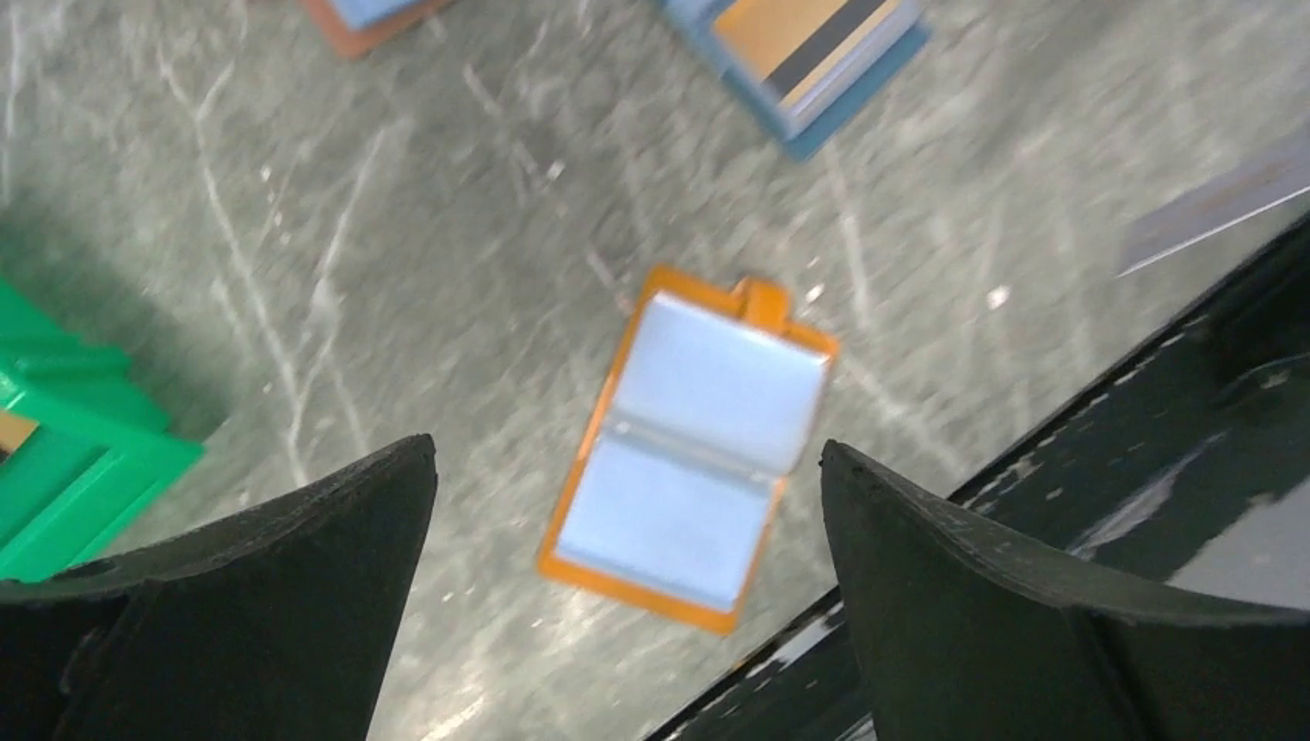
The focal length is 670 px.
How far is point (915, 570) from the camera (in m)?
0.095
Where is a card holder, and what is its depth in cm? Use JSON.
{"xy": [689, 448], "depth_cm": 32.4}
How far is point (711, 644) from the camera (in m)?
0.338
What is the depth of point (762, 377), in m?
0.322
